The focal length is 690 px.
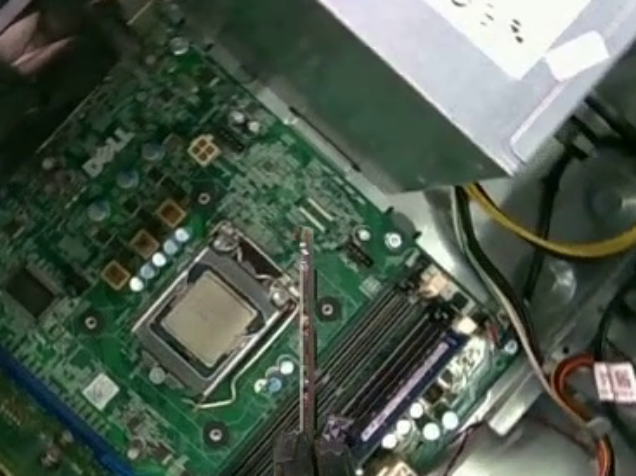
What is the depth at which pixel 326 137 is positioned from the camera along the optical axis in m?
0.316

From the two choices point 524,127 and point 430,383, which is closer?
point 524,127

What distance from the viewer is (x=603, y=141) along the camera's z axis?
0.338 metres

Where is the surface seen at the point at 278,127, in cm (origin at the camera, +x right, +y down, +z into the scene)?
(-1.8, -5.1, 31.2)

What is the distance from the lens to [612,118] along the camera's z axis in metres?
0.332

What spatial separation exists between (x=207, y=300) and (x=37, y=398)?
0.083 metres

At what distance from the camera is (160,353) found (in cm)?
30.3

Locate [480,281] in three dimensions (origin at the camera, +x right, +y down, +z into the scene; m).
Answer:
(0.075, 0.020, 0.328)

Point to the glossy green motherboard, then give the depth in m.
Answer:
(66, 272), 0.303 m

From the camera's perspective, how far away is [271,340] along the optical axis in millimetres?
308

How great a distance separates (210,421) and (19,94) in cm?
17.1

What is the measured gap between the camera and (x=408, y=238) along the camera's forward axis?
0.320 metres

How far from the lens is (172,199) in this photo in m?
0.302

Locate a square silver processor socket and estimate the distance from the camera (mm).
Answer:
(207, 321), 304 mm

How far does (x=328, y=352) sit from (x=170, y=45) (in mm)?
156

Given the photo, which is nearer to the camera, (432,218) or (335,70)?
(335,70)

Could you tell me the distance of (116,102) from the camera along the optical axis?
11.96 inches

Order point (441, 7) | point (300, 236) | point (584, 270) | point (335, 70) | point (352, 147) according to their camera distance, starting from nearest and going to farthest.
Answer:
point (441, 7)
point (335, 70)
point (352, 147)
point (300, 236)
point (584, 270)

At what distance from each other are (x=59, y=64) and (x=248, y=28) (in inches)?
2.76
